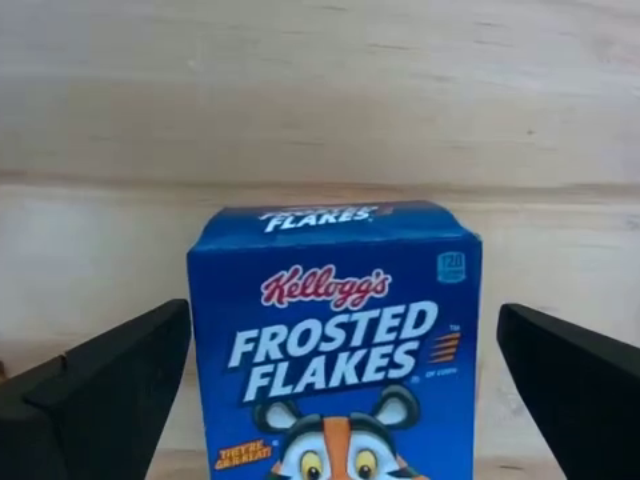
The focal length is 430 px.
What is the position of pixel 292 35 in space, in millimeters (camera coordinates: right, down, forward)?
(-8, -63, 132)

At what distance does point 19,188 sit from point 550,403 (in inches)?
6.48

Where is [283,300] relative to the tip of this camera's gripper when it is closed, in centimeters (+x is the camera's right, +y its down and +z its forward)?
(-1.6, -0.5, -0.4)

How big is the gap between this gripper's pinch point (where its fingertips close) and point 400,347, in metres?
0.01

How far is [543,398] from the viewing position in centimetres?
9.2

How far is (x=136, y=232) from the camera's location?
0.472ft

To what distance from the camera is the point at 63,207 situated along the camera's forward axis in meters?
0.14

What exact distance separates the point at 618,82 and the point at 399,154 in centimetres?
7.1

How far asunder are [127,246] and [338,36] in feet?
0.32

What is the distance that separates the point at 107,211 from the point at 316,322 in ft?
0.28

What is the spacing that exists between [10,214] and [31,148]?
2.4 centimetres

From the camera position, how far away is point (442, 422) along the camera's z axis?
0.11 metres

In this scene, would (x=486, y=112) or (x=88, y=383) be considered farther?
(x=486, y=112)

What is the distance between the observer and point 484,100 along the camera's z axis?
13.7cm

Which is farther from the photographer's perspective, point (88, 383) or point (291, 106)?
point (291, 106)

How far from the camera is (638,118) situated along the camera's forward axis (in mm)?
140

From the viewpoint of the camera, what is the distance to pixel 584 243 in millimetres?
148

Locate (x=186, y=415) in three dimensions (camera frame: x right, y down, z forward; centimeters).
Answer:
(-5.0, 6.5, 15.8)

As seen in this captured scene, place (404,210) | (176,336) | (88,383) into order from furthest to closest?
(404,210)
(176,336)
(88,383)

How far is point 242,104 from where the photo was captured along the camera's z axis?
13.6 cm

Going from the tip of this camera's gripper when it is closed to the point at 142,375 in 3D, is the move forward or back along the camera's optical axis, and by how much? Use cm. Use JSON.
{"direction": "back", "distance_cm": 2.8}

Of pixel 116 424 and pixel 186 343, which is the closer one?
pixel 116 424

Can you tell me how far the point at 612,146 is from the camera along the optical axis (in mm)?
141

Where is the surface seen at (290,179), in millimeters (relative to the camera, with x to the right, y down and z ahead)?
(-10, -20, 141)

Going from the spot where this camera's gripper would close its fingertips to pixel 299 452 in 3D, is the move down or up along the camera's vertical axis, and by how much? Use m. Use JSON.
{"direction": "down", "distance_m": 0.037}

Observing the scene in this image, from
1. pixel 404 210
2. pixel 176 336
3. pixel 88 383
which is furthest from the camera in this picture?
pixel 404 210
